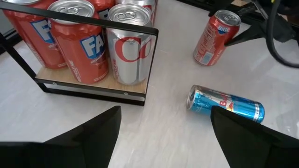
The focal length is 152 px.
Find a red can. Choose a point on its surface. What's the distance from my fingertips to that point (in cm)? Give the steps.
Where the fingertips would meet: pixel (164, 112), depth: about 11.0 cm
Red can: pixel (216, 31), depth: about 30.2 cm
Ahead = object depth - fingertip depth = 30.2 - 11.0 = 19.2 cm
Right of the fingertips: about 12.1 cm
Down from the fingertips: about -12.7 cm
Straight-line distance = sqrt(ahead^2 + right^2 + down^2) = sqrt(19.2^2 + 12.1^2 + (-12.7)^2) = 26.0 cm
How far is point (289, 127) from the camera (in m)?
0.32
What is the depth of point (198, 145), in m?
0.28
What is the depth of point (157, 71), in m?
0.36
